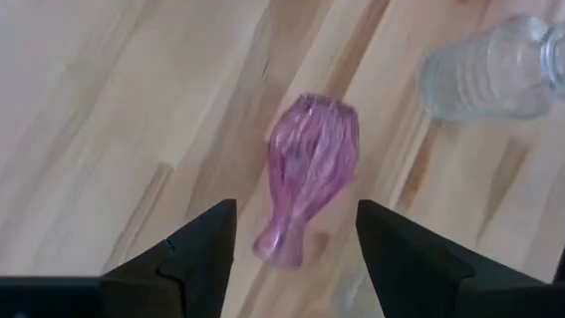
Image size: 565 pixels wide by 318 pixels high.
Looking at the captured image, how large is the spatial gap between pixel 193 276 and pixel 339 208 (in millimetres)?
210

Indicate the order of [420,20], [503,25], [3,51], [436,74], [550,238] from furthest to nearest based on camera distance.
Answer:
[550,238]
[420,20]
[436,74]
[503,25]
[3,51]

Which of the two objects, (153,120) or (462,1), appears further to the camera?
(462,1)

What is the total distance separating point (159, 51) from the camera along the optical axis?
21.2cm

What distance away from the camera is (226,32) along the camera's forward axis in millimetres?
228

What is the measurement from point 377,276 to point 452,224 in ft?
0.824

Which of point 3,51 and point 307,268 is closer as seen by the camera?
point 3,51

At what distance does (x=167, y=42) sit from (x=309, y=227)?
0.169m

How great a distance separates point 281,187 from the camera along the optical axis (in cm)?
20.7

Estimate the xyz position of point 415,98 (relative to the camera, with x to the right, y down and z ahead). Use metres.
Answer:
(0.116, -0.053, 0.286)

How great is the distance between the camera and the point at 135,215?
0.209m

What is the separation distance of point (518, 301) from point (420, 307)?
0.027 metres

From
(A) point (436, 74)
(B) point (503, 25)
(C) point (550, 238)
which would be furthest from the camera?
(C) point (550, 238)

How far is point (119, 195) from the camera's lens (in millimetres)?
205

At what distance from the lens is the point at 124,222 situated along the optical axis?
20.6cm

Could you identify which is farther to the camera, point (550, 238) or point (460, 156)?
point (550, 238)

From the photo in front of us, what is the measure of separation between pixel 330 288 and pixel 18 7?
0.285 metres

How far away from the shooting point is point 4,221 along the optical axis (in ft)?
0.602

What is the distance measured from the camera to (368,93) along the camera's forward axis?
27.0 cm

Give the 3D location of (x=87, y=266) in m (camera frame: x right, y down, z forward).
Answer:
(-0.124, 0.068, 0.199)

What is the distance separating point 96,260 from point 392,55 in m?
0.273

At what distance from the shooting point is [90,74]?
7.78 inches

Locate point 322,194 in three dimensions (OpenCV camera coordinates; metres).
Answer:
(0.025, 0.022, 0.202)
